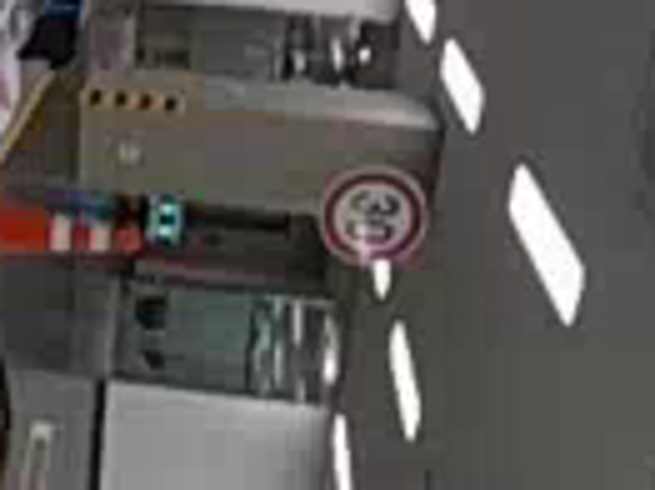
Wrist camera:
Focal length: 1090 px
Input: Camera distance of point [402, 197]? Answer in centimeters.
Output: Looks like 489.3 centimeters.
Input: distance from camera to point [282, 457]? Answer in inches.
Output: Somewhere near 435.4 inches.
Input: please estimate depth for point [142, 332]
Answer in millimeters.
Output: 10767 millimeters, roughly.
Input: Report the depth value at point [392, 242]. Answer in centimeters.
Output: Looks like 497.4 centimeters.
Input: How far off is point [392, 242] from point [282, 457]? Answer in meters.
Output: Roughly 6.480 meters in a straight line.
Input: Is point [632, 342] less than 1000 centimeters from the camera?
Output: Yep.
